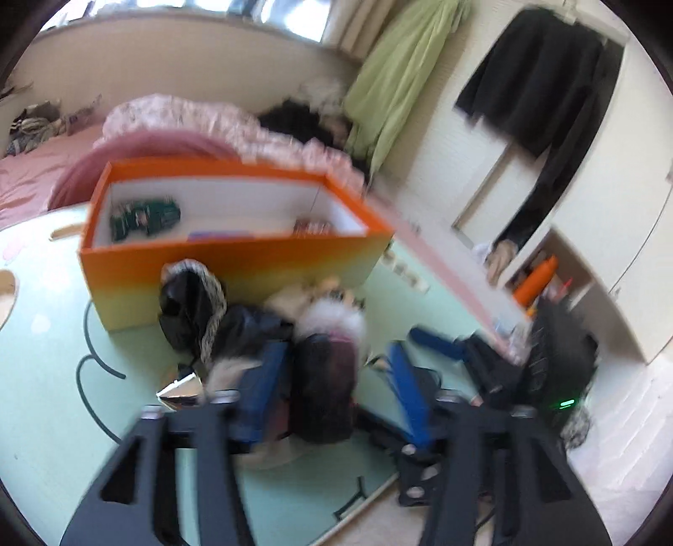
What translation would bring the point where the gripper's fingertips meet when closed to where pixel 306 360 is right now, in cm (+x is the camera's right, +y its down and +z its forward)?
(-1.4, 0.5, -0.6)

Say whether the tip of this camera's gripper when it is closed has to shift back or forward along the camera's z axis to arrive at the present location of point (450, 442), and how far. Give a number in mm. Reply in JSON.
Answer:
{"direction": "back", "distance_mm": 73}

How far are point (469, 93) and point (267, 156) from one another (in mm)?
795

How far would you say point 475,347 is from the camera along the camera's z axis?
207 millimetres

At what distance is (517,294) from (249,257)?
37.49 inches

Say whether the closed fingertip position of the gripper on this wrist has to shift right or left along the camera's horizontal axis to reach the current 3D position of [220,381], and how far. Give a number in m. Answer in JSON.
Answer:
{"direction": "left", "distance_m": 0.053}

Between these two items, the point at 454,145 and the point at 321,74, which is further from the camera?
the point at 321,74

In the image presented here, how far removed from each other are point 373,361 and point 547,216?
83.9 centimetres

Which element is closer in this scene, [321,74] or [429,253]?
[429,253]

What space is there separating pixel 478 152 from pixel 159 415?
1.118 m

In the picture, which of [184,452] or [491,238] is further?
[491,238]

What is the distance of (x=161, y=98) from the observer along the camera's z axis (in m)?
0.443

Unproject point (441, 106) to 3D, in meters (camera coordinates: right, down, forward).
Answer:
(0.464, -0.762, 0.864)

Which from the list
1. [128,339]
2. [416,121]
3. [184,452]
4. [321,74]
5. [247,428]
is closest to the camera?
[247,428]

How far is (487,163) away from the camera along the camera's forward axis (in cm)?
78.7

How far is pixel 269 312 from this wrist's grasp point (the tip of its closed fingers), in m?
0.045

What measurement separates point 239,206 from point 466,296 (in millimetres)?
838

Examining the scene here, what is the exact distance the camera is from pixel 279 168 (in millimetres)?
254

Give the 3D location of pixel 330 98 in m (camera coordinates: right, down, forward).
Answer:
(-0.022, -0.974, 1.127)

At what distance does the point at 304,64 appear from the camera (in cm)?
100.4

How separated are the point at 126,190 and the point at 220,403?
0.213 metres

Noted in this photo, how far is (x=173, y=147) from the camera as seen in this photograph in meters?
0.256

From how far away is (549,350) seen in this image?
10.9cm

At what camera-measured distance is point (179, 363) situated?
0.444 ft

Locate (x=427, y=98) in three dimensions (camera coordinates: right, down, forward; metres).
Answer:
(0.417, -0.833, 0.899)

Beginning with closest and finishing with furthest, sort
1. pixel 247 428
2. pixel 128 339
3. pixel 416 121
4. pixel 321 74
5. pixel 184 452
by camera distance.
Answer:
pixel 247 428 → pixel 184 452 → pixel 128 339 → pixel 416 121 → pixel 321 74

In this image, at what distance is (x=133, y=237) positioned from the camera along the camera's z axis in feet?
0.581
